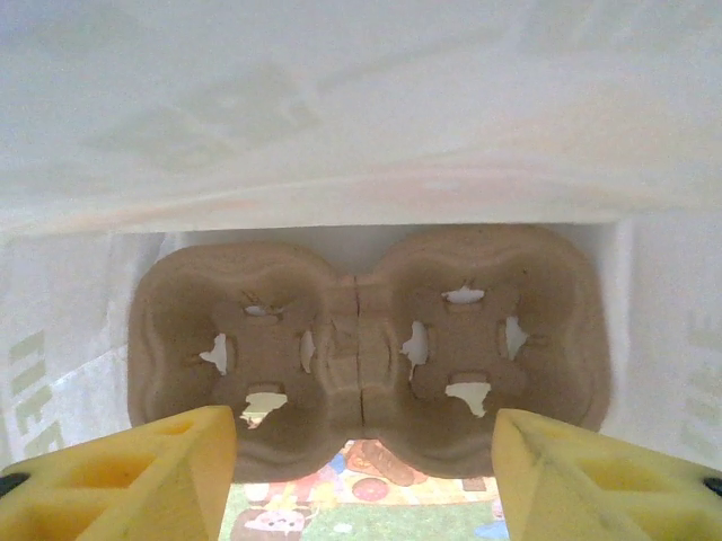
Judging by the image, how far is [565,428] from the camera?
80mm

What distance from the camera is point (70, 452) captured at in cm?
7.1

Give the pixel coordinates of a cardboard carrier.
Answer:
(361, 338)

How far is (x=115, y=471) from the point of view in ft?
0.239

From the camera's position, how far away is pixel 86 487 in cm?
6.7

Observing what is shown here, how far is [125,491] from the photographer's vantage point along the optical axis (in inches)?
2.37

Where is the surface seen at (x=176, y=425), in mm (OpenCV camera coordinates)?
(-34, 29, 82)

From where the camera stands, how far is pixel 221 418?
0.086m

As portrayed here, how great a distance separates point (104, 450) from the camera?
0.072 meters

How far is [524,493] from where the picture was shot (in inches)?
3.07

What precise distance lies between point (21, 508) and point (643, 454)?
90 mm

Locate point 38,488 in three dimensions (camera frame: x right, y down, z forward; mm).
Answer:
(-44, 30, 61)
